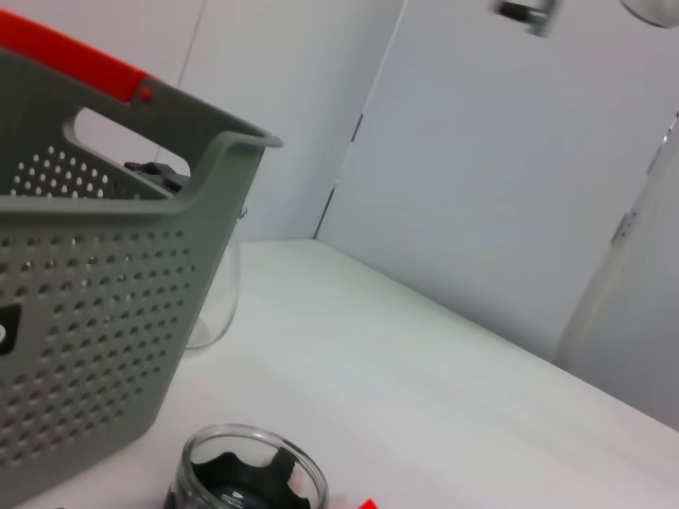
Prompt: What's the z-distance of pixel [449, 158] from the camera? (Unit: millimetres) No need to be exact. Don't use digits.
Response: nine hundred twenty-nine millimetres

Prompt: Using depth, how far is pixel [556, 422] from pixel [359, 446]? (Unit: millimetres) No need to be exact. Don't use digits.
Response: two hundred eighty-eight millimetres

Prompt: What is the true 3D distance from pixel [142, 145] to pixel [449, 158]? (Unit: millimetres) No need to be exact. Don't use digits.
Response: four hundred fifty-five millimetres

